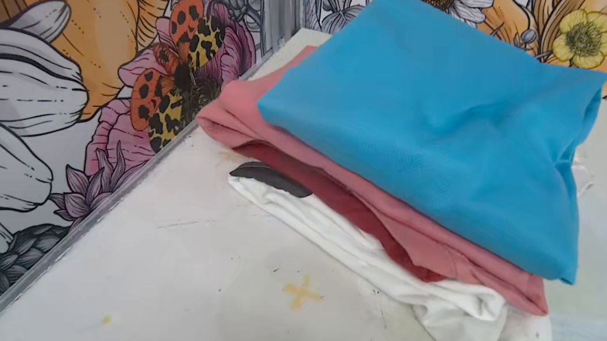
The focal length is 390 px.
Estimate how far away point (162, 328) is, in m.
0.217
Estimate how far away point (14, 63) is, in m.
0.231
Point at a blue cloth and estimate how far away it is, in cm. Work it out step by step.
Location: (418, 101)
Opposite edges: (298, 66), (571, 175)
Apparent size = √((571 - 298)² + (175 - 66)²) = 294 px
Physical size ≈ 18.3 cm
Distance from the camera = focal length · physical size / apparent size = 390 · 18.3 / 294 = 24.3 cm
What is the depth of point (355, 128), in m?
0.217
